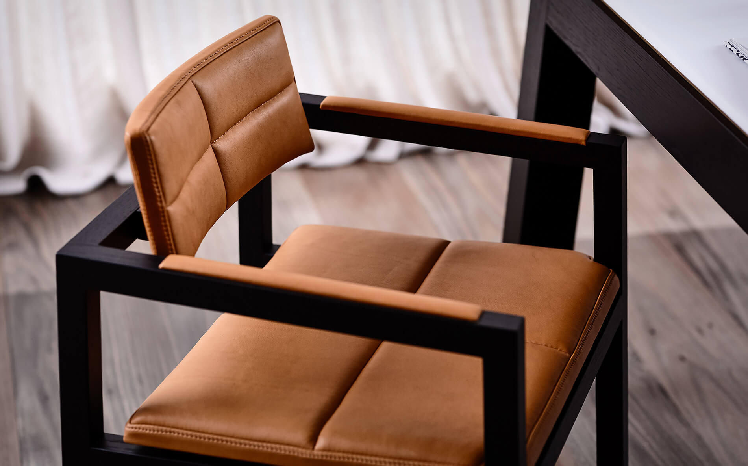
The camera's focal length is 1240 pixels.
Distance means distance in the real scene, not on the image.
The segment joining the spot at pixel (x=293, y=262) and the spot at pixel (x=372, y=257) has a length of 0.4 feet.
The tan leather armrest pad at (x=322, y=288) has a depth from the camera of 4.8 feet.
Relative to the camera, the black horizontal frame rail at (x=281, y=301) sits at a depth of 4.8 feet.
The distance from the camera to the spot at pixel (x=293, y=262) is 5.9 feet.
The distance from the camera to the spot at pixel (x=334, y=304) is 4.7 feet.
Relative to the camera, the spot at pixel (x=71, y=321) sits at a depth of 5.0 feet.
